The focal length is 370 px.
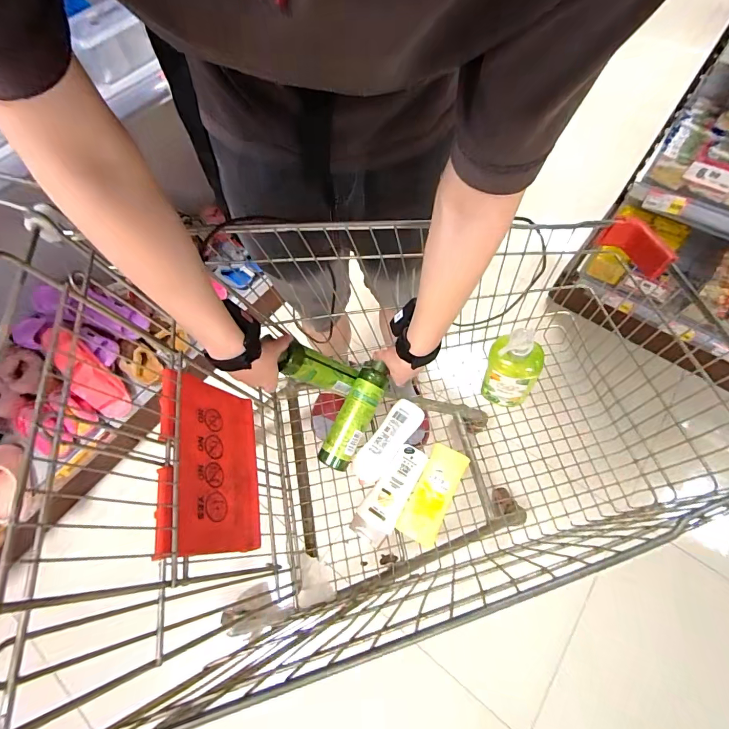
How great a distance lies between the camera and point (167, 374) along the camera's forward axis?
0.473 m

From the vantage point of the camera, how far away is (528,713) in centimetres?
81.2

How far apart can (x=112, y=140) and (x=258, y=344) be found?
10.10 inches

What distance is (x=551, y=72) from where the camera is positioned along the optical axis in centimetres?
22.5

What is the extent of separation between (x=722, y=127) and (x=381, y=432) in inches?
42.95

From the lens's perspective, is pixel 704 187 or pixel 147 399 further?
pixel 147 399

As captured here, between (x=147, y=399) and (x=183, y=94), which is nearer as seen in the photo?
(x=183, y=94)

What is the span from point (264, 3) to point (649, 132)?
4.802 ft

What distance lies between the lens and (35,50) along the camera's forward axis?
224 mm

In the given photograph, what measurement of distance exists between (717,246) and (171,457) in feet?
4.955

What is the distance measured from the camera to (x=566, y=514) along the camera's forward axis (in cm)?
59.7

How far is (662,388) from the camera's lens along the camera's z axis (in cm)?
50.8

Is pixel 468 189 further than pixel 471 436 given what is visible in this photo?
No

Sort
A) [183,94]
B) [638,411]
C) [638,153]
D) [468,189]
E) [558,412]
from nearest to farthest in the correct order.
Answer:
[468,189], [183,94], [638,411], [558,412], [638,153]

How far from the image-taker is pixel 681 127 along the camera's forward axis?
895 millimetres

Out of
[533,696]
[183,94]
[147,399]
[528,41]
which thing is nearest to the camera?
[528,41]

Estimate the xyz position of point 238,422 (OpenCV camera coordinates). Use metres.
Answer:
(-0.188, 0.087, 0.555)

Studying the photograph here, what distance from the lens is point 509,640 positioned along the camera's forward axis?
2.991ft

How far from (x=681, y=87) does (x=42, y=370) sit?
2.006 m

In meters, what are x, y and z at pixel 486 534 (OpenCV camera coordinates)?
(0.198, 0.275, 0.602)

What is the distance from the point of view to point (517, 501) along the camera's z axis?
0.621m

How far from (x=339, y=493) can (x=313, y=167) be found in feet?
1.717

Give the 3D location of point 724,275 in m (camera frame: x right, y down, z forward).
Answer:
(1.037, -0.256, 1.070)
